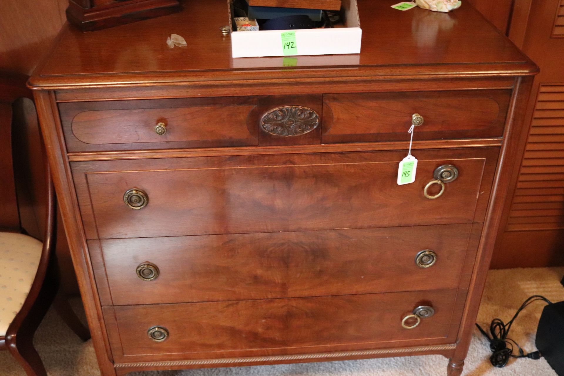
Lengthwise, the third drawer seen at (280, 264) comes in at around 1.0 meters.
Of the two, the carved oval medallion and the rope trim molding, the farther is the rope trim molding.
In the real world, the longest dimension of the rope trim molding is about 0.9 meters.
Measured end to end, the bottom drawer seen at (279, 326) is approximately 0.9 meters.
